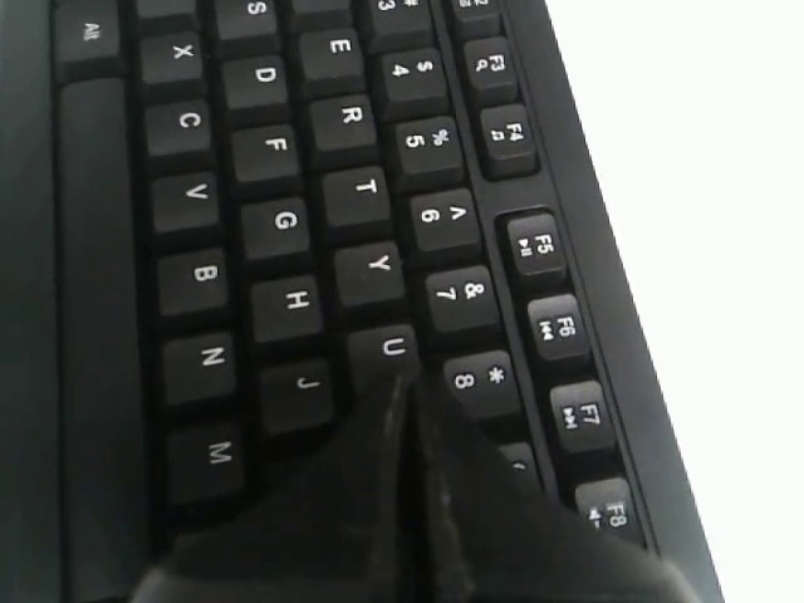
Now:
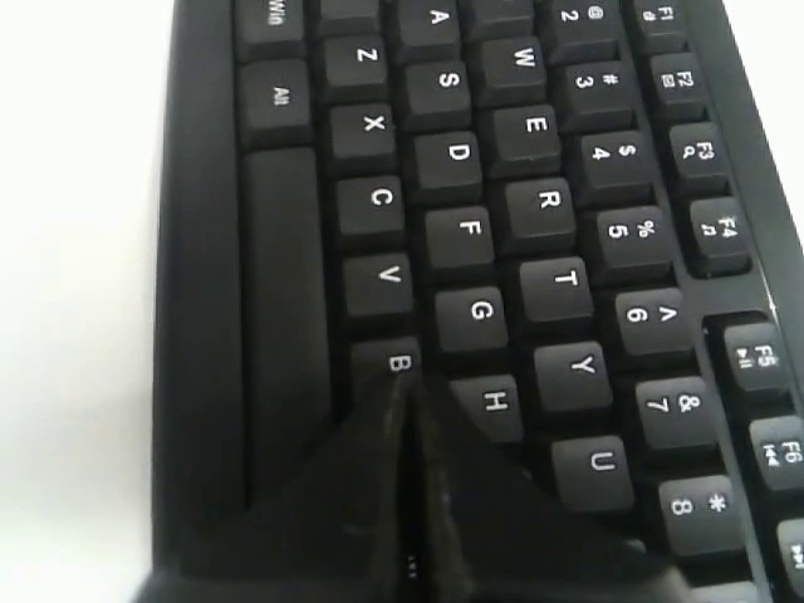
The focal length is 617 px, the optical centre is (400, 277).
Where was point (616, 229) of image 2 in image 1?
[413, 139]
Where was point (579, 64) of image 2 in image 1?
out of view
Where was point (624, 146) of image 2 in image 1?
[422, 62]
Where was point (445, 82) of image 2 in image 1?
[253, 10]
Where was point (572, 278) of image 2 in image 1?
[371, 186]
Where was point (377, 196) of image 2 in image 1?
[186, 120]
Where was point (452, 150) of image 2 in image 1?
[260, 73]
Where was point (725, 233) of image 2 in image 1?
[512, 137]
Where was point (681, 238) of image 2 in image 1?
[476, 145]
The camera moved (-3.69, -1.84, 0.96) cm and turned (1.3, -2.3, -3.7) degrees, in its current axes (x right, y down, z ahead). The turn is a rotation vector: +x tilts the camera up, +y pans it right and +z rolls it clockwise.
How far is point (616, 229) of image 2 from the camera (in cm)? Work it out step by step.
Match in image 1: (413, 139)
Lens distortion: small
Without the rotation = (413, 139) rotated by (-1.3, 2.3, 3.7) degrees = (446, 155)
Parallax in x = 446 − 616 = -170 px
Pixels from centre = 446 − 400 = 46 px
Depth = (focal length × move right − pixels from centre × move ahead) ÷ parallax = (617 × (-3.69) − 46 × 0.96) ÷ (-170) = (-2276.73 − 44.16) ÷ (-170) = -2320.89 ÷ (-170) = 13.7 cm
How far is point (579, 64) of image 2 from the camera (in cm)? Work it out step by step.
Match in image 1: out of view, so can't triangulate
Estimated depth ≈ 15.3 cm
